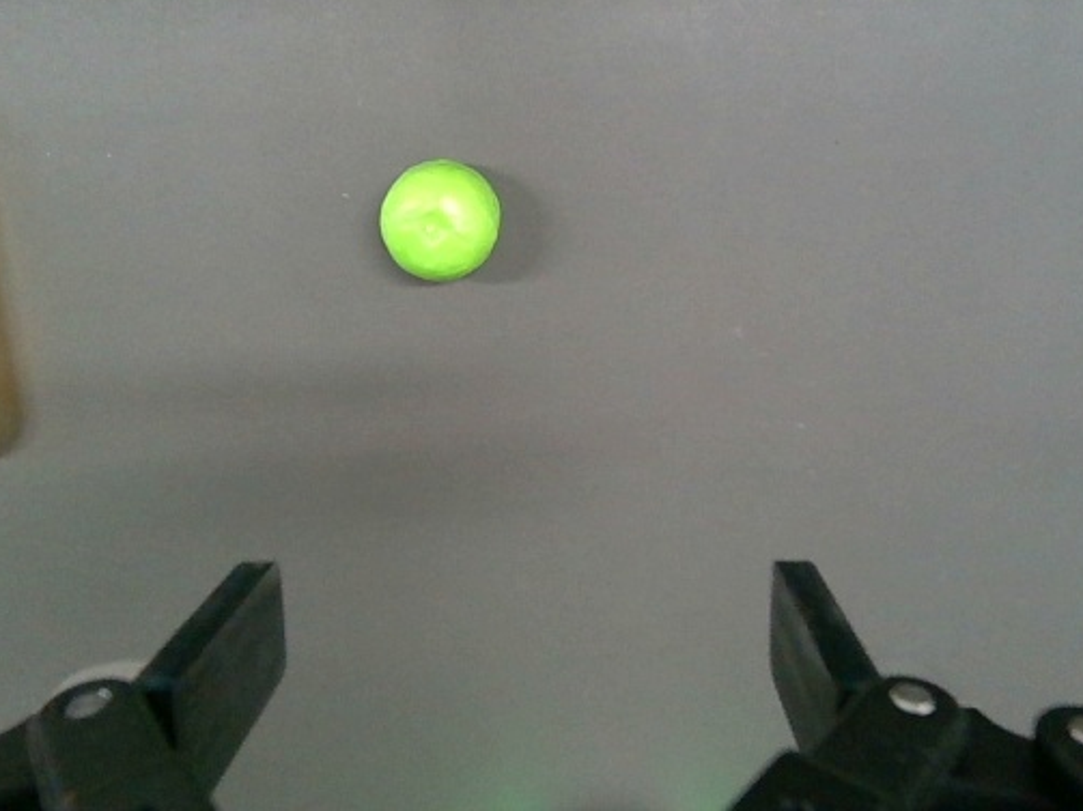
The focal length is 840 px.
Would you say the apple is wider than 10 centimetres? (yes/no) no
